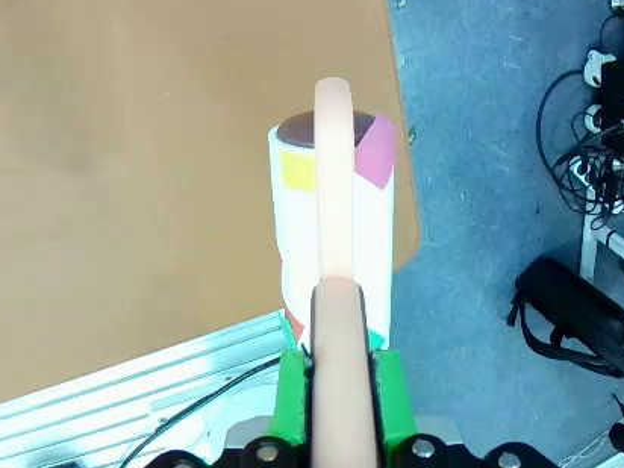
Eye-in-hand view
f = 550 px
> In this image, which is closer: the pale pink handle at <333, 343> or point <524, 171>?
The pale pink handle at <333, 343>
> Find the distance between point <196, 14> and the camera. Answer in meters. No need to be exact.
About 0.35 meters
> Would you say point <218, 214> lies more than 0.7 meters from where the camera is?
No
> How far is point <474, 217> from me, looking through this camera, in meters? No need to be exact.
About 1.43 meters
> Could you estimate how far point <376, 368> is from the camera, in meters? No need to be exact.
About 0.14 meters
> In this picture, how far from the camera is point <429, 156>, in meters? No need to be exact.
About 1.33 meters
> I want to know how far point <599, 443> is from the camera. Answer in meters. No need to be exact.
About 2.13 meters
